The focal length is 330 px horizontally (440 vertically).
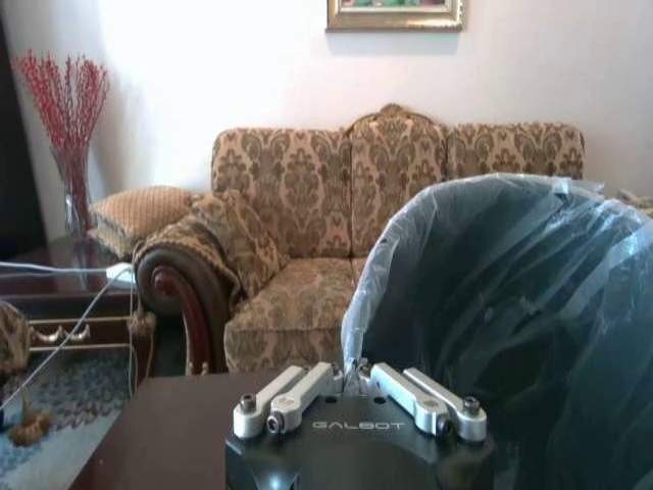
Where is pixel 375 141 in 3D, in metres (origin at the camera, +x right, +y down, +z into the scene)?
(0.256, -0.432, 1.824)

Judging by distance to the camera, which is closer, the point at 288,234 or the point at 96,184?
the point at 288,234

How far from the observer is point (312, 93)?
203.0 cm

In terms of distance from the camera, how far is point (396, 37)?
2000mm

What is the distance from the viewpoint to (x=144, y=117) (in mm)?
2023

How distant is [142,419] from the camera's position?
2.423ft

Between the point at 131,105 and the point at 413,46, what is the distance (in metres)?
1.737

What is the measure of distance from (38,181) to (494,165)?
2.736 meters

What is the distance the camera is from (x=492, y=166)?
1.800 meters

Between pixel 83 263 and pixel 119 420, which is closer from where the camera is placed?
pixel 119 420

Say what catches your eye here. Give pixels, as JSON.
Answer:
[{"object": "bin", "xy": [509, 307]}]

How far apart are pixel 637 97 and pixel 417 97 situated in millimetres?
1398

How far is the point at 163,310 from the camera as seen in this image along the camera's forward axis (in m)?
1.294

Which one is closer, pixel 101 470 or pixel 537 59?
pixel 101 470

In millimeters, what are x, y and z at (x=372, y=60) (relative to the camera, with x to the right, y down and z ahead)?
(265, -845, 2014)

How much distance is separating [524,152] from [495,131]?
0.588 feet

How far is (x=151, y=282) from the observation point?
1.256m

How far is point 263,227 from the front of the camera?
1.649 meters
